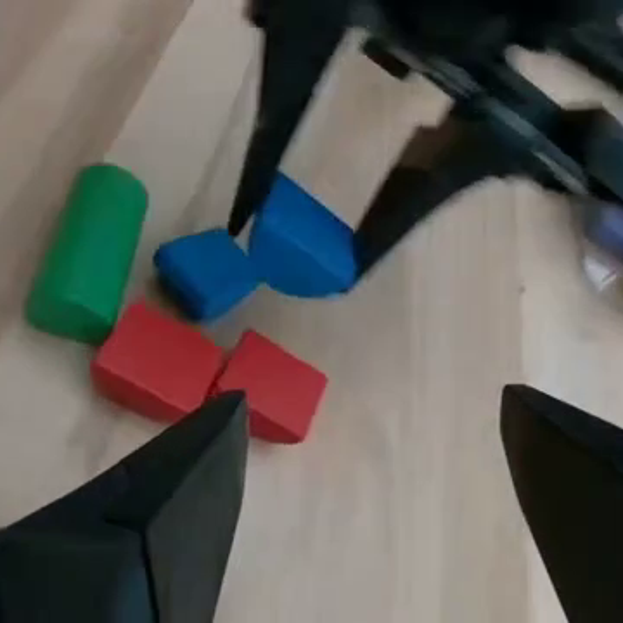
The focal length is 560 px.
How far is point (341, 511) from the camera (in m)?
0.22
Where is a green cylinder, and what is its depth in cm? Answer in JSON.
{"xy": [75, 300], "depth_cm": 18.2}
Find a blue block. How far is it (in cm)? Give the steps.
Pixel: (301, 241)
Edge pixels: (257, 215), (351, 287)
Span in the image = √((351 - 257)² + (287 - 215)²) = 118 px
Physical span ≈ 3.9 cm
Distance = focal length · physical span / span in the image = 560 · 3.9 / 118 = 18.5 cm
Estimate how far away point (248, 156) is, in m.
0.18
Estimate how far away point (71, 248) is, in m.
0.19
